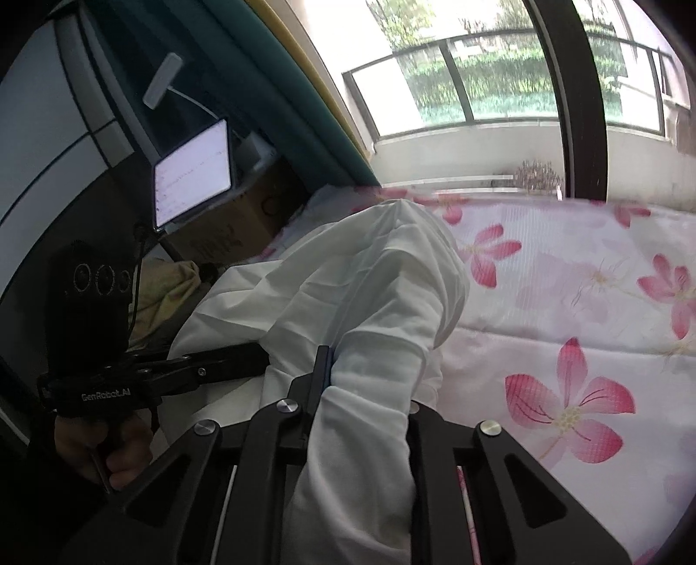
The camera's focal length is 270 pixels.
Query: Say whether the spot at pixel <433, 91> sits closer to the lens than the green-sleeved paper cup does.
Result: I'd need a view that shows the green-sleeved paper cup, and this one doesn't.
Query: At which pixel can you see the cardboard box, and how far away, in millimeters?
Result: <244, 217>, 436 mm
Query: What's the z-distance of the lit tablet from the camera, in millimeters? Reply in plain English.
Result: The lit tablet lies at roughly 423 mm from the camera.
